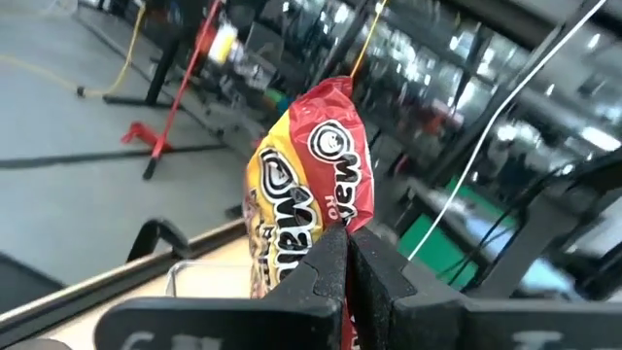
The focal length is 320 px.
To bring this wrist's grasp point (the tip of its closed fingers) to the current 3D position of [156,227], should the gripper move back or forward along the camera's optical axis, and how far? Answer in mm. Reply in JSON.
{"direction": "forward", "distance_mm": 324}

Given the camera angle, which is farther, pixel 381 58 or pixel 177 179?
pixel 381 58

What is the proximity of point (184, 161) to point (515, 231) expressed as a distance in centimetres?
213.3

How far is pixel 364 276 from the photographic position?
0.08 meters

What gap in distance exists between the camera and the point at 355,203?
10.5 cm

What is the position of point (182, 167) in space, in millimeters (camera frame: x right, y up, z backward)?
(-912, 73, -2175)

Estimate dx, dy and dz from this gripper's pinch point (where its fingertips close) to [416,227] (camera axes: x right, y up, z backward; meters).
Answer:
(0.993, -0.458, -2.959)

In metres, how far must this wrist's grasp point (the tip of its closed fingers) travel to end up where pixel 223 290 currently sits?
0.39

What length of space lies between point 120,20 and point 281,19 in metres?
2.03

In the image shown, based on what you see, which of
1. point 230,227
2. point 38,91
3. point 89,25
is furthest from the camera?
point 89,25

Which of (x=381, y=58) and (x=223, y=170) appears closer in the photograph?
(x=223, y=170)

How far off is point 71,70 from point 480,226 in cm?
292.3

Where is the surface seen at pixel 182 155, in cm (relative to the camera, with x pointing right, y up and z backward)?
(-96.6, 17.0, -230.4)

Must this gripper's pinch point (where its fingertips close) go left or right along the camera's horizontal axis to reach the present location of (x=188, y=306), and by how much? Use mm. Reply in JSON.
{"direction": "left", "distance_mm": 24}

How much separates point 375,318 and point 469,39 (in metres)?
3.78

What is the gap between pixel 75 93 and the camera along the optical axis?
2.16 meters

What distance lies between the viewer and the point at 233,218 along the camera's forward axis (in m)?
2.03

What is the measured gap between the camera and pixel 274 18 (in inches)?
127.07

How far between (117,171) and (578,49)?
389.2 cm

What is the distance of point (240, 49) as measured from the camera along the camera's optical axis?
2047 mm

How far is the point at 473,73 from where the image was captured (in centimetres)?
324.0

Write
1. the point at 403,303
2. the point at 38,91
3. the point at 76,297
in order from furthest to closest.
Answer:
the point at 38,91 > the point at 76,297 > the point at 403,303

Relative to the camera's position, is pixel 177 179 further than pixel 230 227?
Yes

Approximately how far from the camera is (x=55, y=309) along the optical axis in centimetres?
30.2

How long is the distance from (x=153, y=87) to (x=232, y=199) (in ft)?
4.10

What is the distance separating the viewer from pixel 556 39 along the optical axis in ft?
8.45

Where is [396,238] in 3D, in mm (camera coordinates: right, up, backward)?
(867, -637, -3311)
